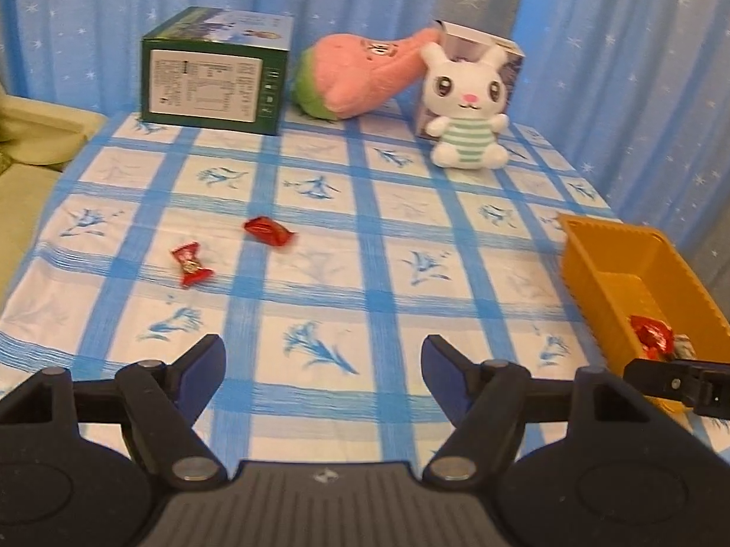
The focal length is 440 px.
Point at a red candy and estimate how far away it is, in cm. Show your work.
Position in the image: (269, 231)
Edge pixels: (249, 220), (287, 242)
Size in pixels = √((287 - 249)² + (242 - 220)²) = 44 px
Actual size ≈ 4.4 cm
Distance from the camera = focal length × actual size / size in pixels = 440 × 4.4 / 44 = 44.0 cm
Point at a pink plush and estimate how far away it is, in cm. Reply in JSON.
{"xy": [348, 74], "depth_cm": 62.1}
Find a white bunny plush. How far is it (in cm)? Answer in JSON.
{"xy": [466, 95], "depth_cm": 57.3}
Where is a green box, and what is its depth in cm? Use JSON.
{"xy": [213, 68], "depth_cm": 54.8}
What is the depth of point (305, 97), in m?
0.66
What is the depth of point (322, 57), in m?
0.64
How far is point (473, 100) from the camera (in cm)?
57.3
